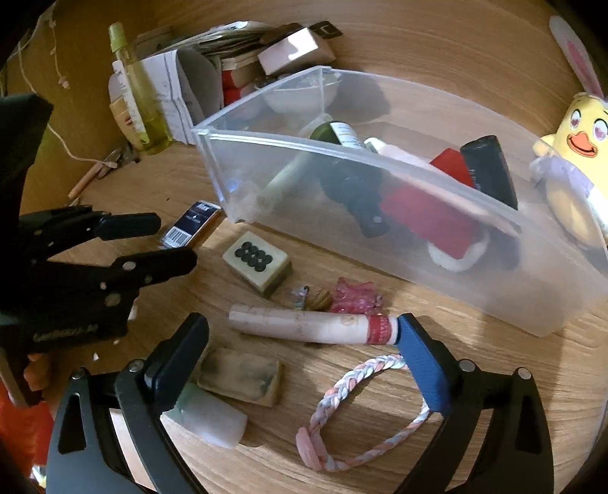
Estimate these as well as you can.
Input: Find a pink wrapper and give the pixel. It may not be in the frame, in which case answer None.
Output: [355, 298]
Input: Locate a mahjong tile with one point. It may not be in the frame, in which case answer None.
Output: [256, 260]
